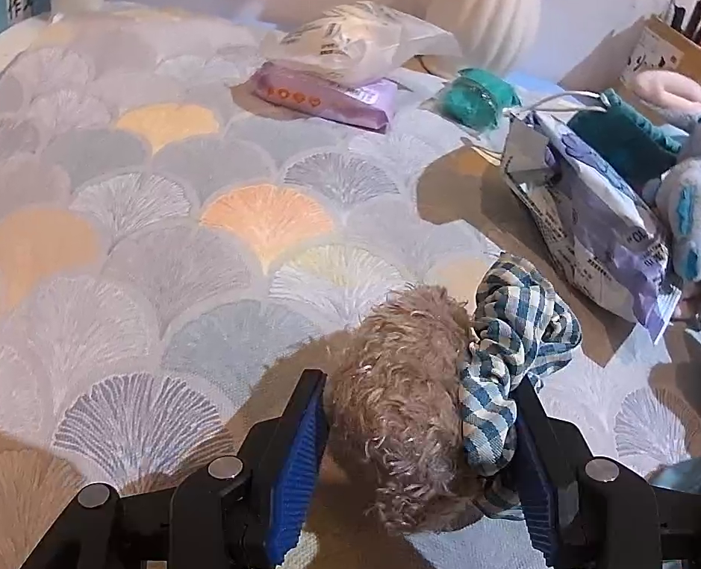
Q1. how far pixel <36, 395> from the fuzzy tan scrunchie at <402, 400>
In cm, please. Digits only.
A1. 11.6

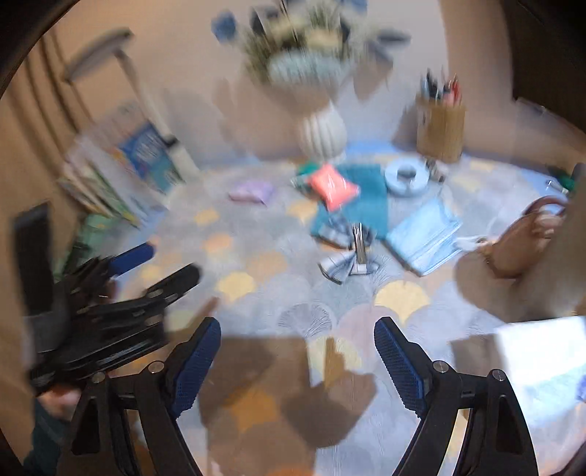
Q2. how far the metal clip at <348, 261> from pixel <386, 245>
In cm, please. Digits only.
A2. 5.4

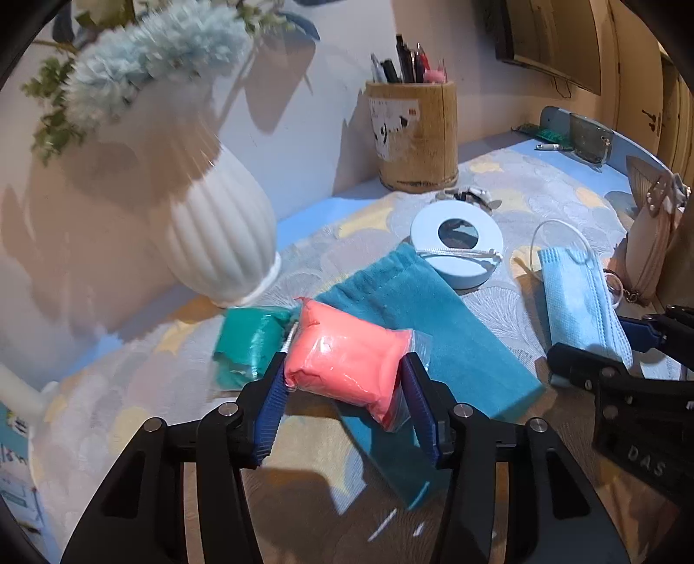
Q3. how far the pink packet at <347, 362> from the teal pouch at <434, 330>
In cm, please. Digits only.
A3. 5.9

